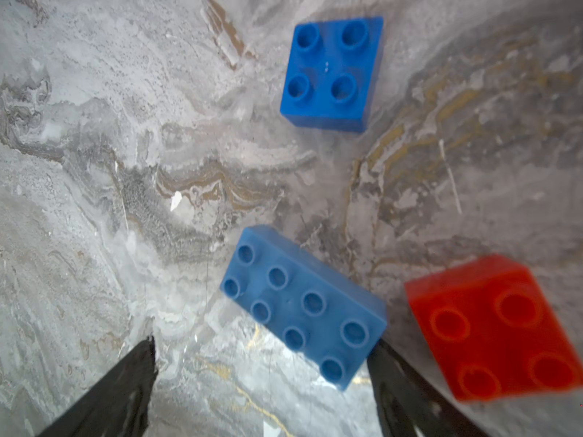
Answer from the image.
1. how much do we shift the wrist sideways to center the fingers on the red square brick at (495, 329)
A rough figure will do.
67 millimeters right, more or less.
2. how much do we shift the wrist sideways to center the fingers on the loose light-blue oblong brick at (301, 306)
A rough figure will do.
14 millimeters right, more or less.
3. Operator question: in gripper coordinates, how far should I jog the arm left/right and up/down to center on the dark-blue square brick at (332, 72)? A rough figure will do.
Shift 24 millimeters right and 92 millimeters up.
